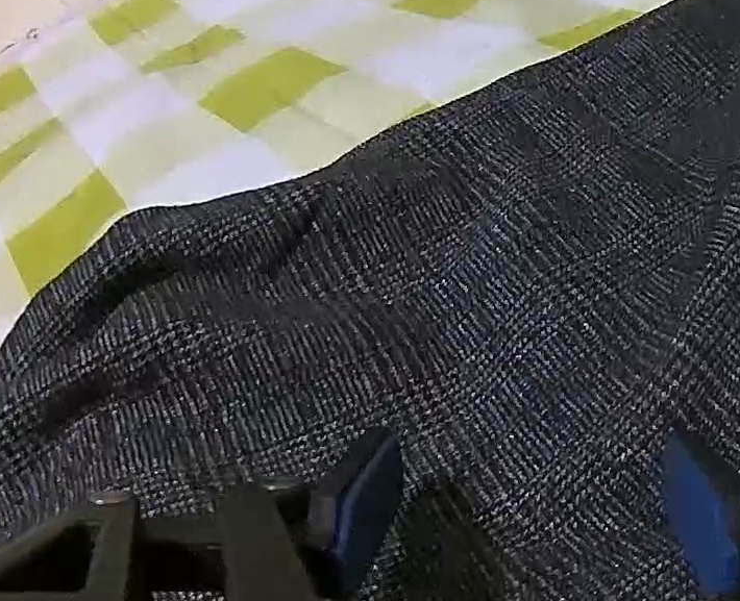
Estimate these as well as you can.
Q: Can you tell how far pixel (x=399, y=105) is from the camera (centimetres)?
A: 29.1 cm.
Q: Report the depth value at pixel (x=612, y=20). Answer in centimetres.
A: 30.3 cm.
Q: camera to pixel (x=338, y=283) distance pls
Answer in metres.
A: 0.227 m.
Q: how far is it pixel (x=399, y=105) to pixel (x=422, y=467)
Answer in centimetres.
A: 16.1 cm.
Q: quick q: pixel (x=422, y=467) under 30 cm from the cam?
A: Yes.
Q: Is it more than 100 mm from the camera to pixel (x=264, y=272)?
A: Yes.
